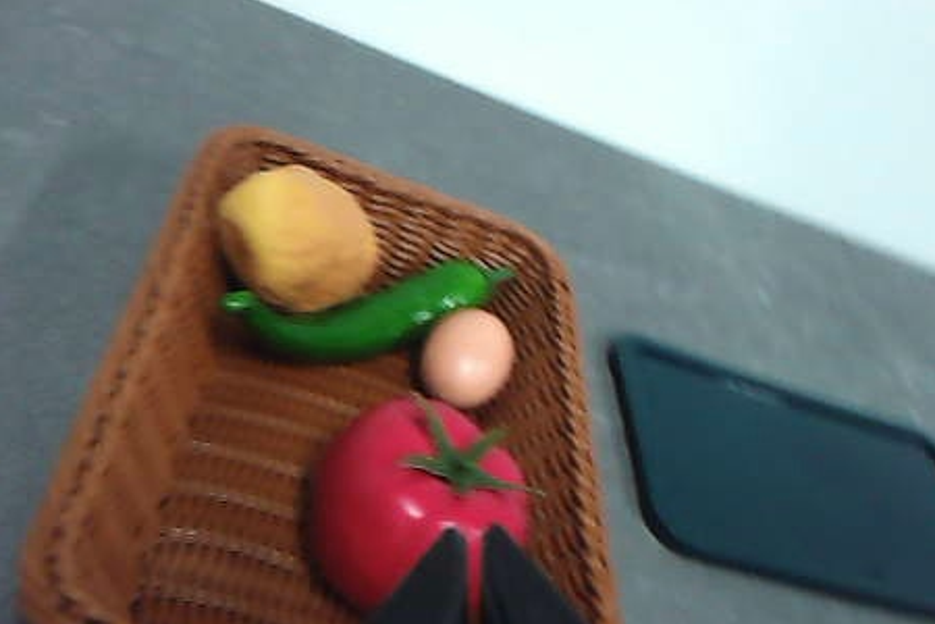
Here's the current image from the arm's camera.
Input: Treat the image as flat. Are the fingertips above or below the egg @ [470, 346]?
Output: Below.
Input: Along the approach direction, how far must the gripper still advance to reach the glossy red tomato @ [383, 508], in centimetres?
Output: 17.5cm.
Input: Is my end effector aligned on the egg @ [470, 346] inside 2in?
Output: No.
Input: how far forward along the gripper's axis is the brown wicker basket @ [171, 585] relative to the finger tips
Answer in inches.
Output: 6.9in.
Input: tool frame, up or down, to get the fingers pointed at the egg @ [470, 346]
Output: Down.
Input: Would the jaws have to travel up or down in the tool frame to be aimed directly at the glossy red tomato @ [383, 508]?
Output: Down.
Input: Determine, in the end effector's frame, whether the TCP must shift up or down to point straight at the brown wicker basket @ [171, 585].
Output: Down.
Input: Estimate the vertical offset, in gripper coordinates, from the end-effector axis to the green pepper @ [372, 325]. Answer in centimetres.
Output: Down by 8.4cm.
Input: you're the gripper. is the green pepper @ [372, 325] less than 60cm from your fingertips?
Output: Yes.
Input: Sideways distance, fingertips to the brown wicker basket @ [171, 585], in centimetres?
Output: Left by 10.8cm.
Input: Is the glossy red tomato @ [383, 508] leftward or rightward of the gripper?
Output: Left.
